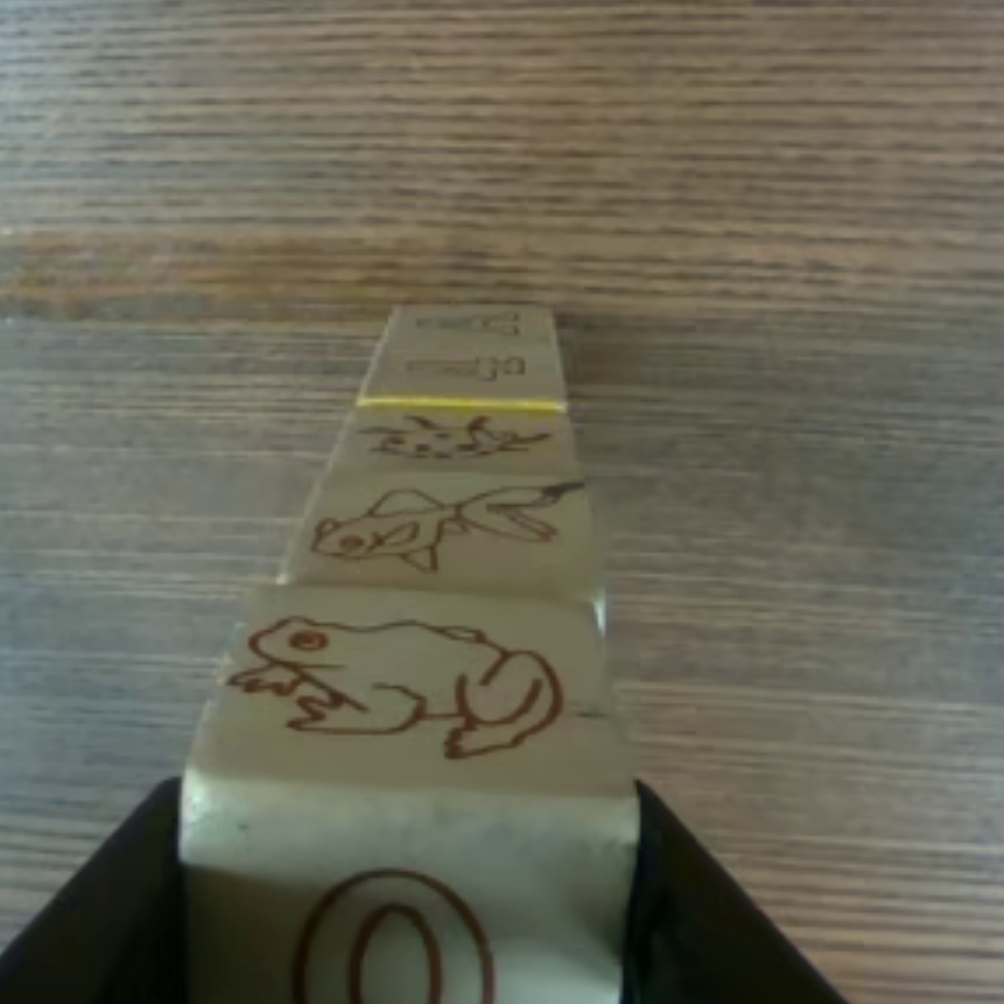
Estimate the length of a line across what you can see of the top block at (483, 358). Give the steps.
Actual size ~ 2.8 cm
Edge pixels: (376, 358), (557, 358)
Apparent size = 557 - 376 = 181 px
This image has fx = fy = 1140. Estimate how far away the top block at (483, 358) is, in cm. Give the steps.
Distance = focal length * actual size / apparent size = 1140 * 2.8 / 181 = 17.6 cm
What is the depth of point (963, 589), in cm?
22.5
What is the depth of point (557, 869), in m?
0.07
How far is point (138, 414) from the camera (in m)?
0.23
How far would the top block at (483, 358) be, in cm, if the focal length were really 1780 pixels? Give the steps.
Distance = focal length * actual size / apparent size = 1780 * 2.8 / 181 = 27.5 cm
